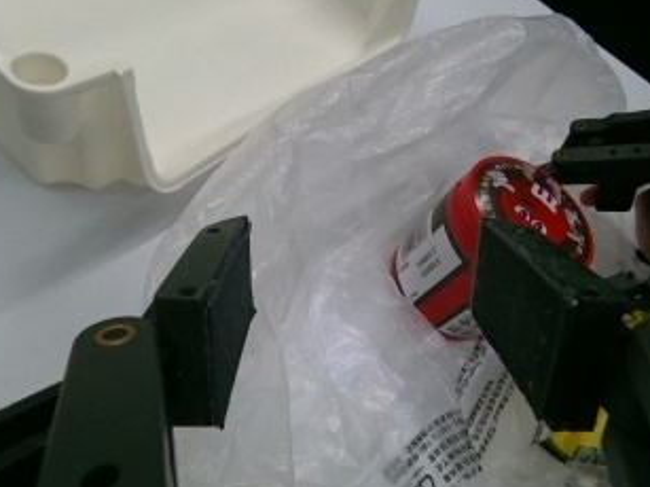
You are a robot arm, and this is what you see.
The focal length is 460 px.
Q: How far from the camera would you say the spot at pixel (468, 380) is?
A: About 228 mm
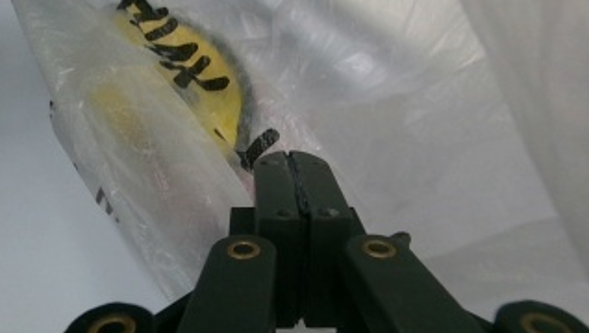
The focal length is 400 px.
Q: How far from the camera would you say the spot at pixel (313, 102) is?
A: About 263 mm
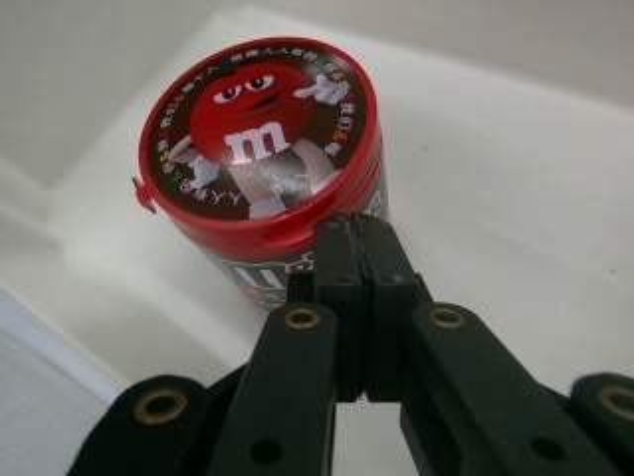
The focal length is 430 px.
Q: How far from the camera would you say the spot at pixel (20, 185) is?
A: About 196 mm
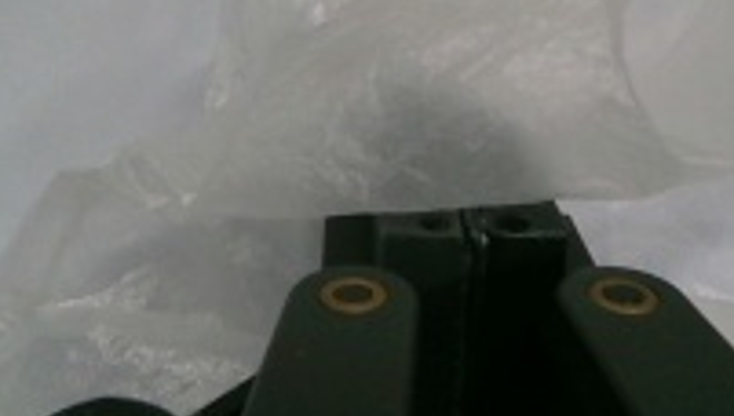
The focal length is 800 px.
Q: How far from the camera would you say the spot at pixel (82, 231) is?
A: About 89 mm
